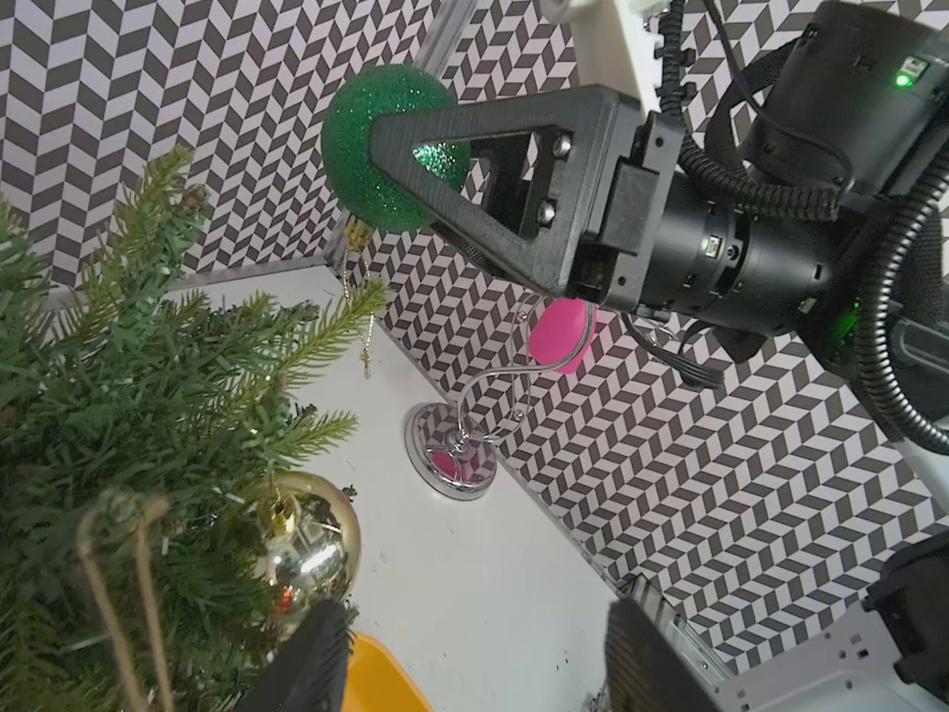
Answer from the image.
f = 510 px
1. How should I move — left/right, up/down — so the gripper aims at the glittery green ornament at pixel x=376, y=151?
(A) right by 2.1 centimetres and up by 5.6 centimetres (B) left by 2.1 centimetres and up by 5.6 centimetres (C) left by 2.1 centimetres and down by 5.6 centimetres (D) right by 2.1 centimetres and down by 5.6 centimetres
(B) left by 2.1 centimetres and up by 5.6 centimetres
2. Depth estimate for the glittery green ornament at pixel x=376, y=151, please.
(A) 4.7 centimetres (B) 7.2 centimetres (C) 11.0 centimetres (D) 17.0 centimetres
(D) 17.0 centimetres
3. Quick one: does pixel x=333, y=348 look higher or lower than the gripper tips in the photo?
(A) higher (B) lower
(A) higher
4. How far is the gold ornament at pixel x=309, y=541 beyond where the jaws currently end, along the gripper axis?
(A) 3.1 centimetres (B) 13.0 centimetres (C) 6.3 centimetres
(C) 6.3 centimetres
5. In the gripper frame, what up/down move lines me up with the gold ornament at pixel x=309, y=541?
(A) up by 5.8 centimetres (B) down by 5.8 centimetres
(B) down by 5.8 centimetres
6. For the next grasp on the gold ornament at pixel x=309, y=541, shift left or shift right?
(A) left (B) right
(A) left
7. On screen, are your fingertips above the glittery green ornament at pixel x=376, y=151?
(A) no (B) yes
(A) no
